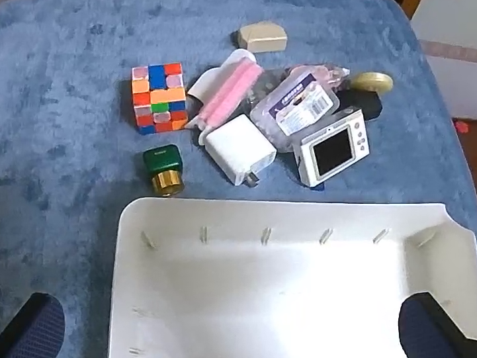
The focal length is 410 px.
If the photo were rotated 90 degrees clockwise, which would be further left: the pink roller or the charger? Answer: the charger
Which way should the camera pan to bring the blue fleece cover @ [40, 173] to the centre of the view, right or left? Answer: left
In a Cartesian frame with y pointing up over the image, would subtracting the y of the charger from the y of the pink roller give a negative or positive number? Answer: positive
